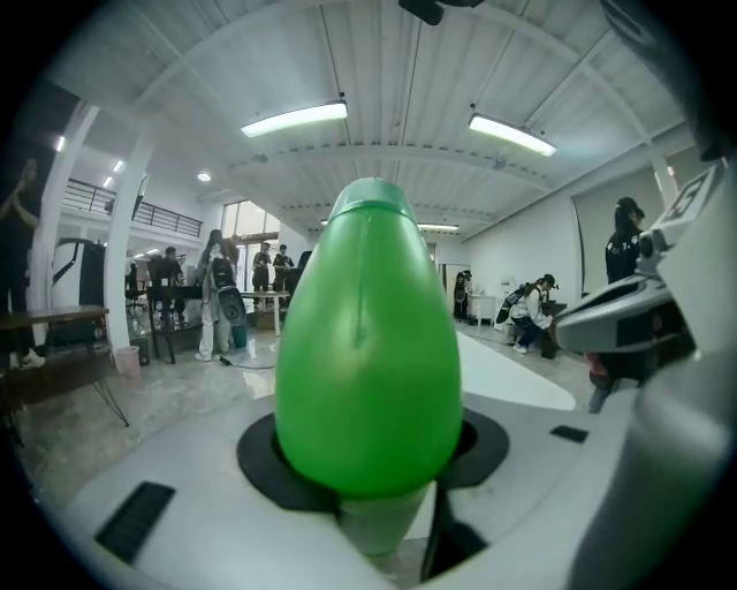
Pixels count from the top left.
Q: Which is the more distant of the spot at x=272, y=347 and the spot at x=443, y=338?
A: The spot at x=272, y=347.
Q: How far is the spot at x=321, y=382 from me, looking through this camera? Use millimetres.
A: 59 millimeters.
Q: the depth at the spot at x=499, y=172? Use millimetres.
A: 1937 millimeters.
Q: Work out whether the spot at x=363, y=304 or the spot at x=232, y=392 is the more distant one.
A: The spot at x=232, y=392.
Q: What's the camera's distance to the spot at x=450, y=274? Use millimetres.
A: 5433 millimeters.
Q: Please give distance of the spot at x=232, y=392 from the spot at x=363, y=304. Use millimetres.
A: 1758 millimeters.
